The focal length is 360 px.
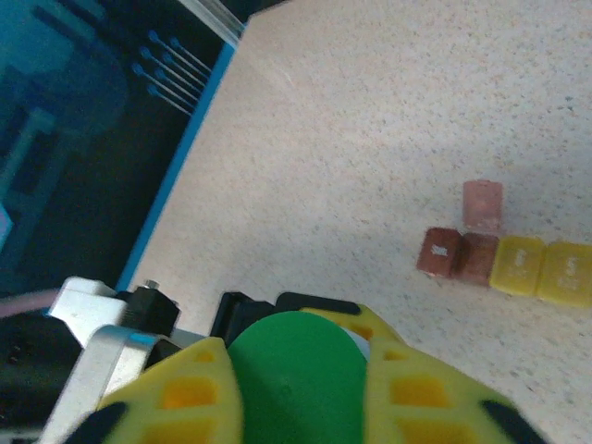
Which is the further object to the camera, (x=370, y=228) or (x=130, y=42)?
(x=130, y=42)

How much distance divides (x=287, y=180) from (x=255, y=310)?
1.063 feet

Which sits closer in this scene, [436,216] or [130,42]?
[436,216]

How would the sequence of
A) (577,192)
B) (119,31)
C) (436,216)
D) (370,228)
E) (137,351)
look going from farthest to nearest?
(119,31) → (370,228) → (436,216) → (577,192) → (137,351)

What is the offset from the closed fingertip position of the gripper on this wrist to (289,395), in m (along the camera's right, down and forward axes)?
(-0.003, 0.001, -0.017)

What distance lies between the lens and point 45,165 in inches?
24.14

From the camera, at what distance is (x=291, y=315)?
0.298 feet

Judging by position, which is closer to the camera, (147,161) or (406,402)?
(406,402)

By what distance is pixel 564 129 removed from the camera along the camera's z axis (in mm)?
282

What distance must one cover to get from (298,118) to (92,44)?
0.418 meters

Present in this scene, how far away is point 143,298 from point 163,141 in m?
0.689

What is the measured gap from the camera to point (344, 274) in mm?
370

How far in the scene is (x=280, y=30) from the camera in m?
0.643

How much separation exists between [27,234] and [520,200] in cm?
71.8

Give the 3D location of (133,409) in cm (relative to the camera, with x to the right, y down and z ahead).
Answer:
(-2.8, 3.1, 6.1)

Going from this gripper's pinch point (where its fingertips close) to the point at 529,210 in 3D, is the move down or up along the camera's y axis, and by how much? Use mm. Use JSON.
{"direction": "up", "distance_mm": 46}

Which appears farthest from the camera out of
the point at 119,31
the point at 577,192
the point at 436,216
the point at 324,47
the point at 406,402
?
the point at 119,31

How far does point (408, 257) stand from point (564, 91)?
185 mm

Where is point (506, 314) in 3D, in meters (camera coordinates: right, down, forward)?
(0.154, 0.065, 0.264)

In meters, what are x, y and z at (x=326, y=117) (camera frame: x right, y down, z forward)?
(0.039, -0.143, 0.476)

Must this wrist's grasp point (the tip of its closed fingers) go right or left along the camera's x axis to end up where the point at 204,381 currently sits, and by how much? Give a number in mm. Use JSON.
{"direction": "left", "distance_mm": 20}

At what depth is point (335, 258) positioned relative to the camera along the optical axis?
0.384 m

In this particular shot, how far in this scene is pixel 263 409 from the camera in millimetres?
68

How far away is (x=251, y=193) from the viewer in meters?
0.524

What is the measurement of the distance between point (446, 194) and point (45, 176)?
25.15 inches

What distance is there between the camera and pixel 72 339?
7.15 inches

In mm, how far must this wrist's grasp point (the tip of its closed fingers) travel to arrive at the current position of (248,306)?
89
